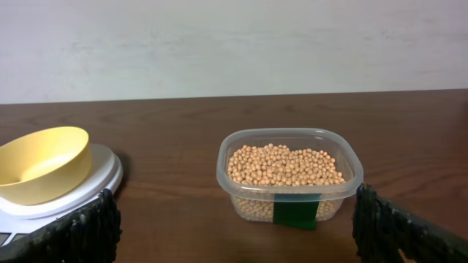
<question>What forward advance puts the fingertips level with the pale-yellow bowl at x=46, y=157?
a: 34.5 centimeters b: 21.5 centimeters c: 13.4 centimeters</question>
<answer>b: 21.5 centimeters</answer>
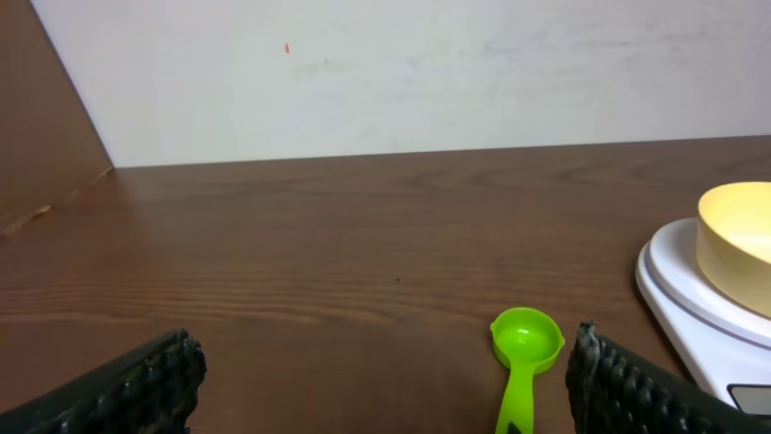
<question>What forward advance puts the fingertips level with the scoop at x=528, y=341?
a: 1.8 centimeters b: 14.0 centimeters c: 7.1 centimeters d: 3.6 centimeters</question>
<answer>b: 14.0 centimeters</answer>
